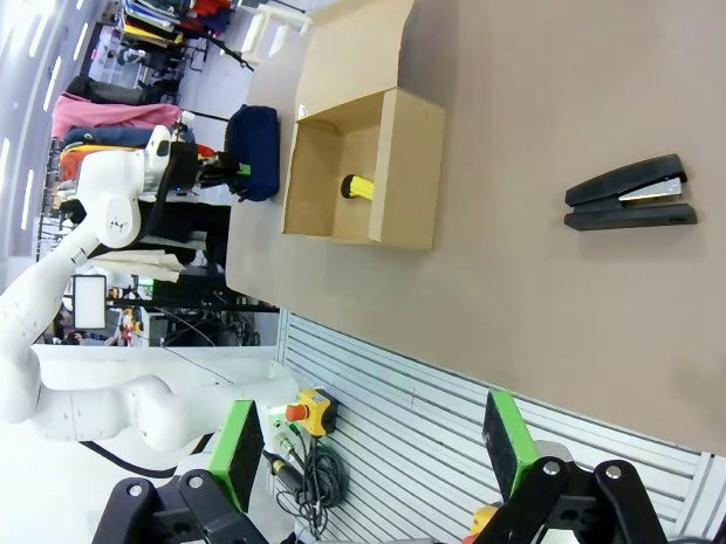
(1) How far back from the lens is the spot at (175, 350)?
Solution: The spot at (175, 350) sits about 2.009 m away.
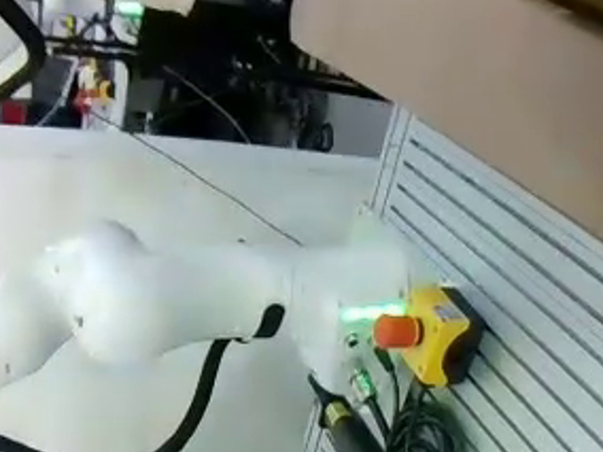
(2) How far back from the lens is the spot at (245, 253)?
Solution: The spot at (245, 253) sits about 0.855 m away.
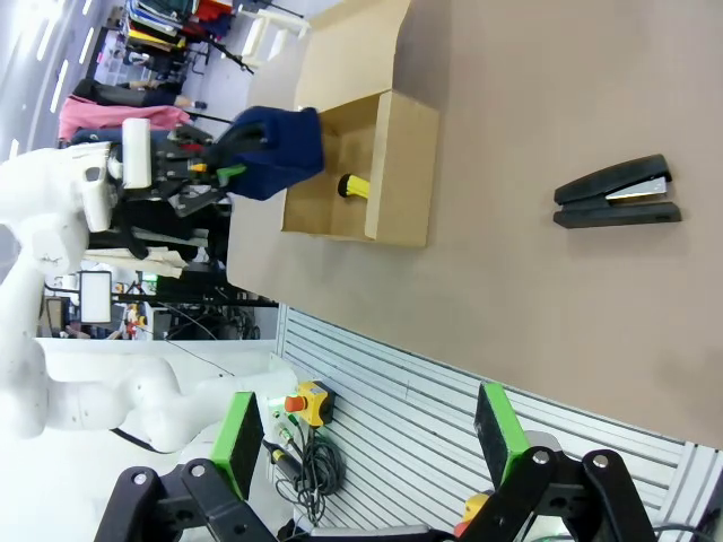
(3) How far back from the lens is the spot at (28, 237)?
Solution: The spot at (28, 237) sits about 0.406 m away.
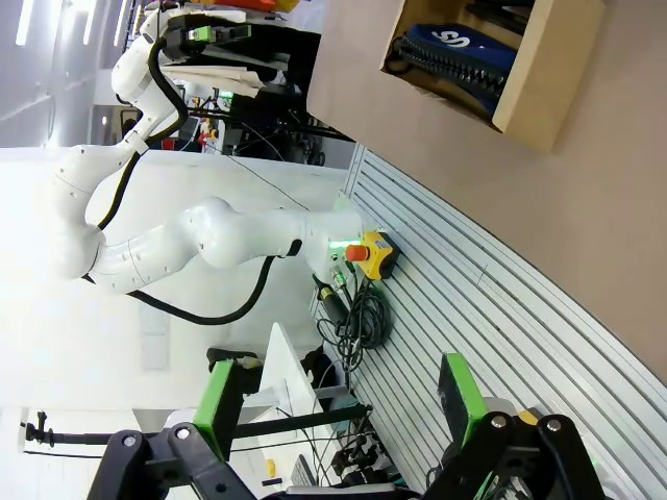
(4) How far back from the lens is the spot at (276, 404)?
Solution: The spot at (276, 404) sits about 1.140 m away.
